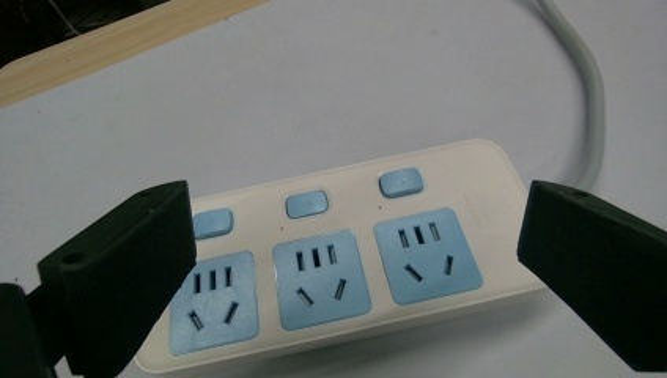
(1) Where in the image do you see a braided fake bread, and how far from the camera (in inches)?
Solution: I can't see the braided fake bread here.
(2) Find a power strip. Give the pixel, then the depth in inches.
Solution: (339, 260), 5.3 inches
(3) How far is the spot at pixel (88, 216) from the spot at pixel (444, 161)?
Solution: 7.7 inches
